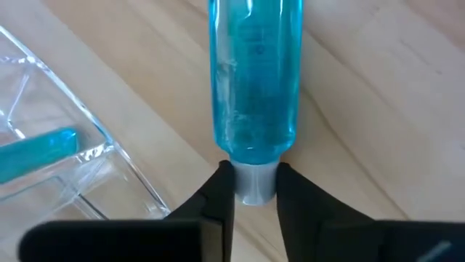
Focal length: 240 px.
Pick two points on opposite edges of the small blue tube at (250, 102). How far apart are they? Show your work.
Real size ~ 3.5 cm
Endpoints: (212, 102), (297, 102)
Size in the image = 297 - 212 = 85 px
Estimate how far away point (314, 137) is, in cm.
11.0
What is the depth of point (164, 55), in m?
0.120
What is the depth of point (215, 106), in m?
0.098
